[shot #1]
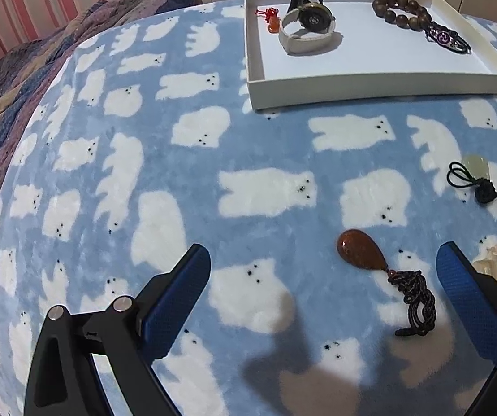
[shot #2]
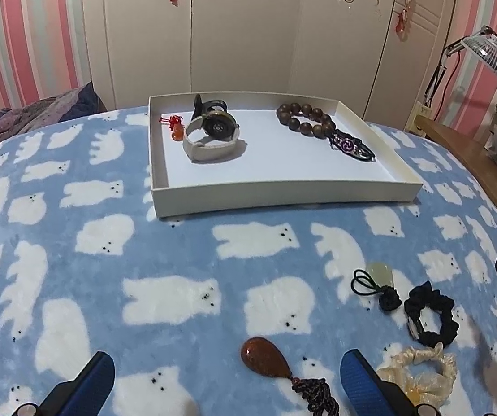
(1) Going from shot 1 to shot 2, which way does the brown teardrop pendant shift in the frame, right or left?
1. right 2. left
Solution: 2
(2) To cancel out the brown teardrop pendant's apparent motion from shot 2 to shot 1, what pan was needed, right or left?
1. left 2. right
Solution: 2
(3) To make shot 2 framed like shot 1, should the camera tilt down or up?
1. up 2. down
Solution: 2
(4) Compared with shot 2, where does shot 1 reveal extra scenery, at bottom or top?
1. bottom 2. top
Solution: 1
